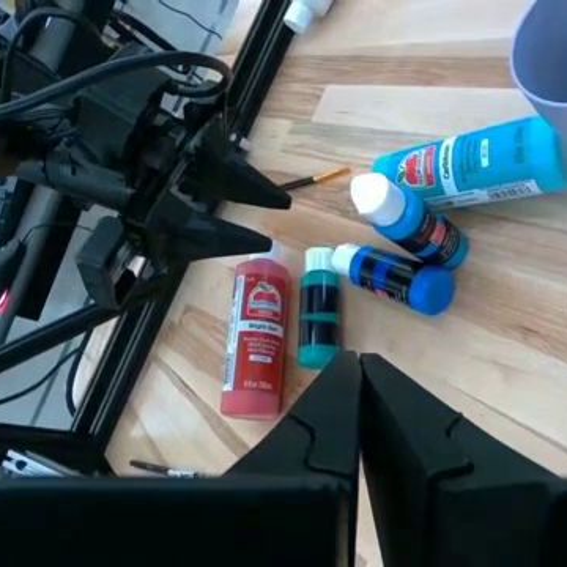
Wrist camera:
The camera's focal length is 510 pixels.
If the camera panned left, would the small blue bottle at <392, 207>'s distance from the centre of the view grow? Yes
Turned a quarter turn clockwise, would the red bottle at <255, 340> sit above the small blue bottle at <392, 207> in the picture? Yes
